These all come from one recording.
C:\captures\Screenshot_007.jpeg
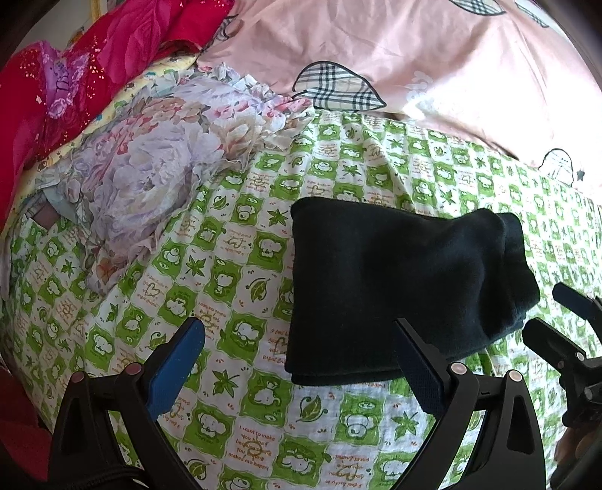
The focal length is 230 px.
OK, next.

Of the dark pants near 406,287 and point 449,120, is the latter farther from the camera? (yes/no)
yes
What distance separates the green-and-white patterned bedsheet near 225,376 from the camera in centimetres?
17.8
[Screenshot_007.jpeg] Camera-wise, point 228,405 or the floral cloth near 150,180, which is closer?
point 228,405
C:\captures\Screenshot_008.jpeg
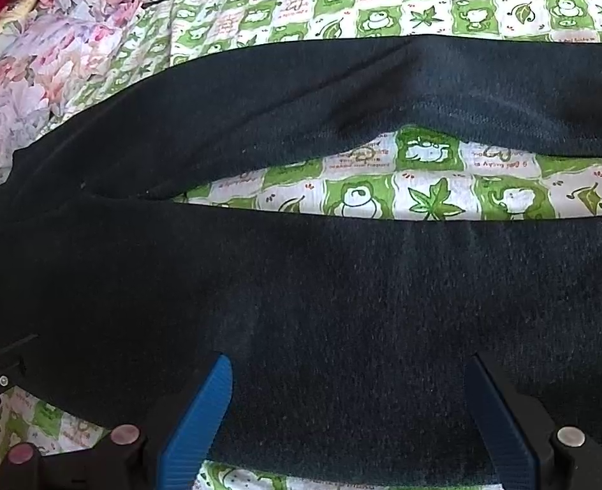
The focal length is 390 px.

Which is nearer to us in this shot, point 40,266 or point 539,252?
point 539,252
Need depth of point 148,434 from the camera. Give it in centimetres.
7.5
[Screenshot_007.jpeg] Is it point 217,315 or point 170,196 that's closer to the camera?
point 217,315
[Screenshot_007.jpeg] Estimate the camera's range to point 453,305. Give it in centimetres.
14.9
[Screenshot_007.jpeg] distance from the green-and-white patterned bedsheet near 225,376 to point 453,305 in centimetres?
20.0
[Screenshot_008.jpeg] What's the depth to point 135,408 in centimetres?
18.2
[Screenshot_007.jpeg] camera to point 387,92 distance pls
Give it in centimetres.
30.4
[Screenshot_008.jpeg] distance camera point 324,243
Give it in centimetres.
19.5
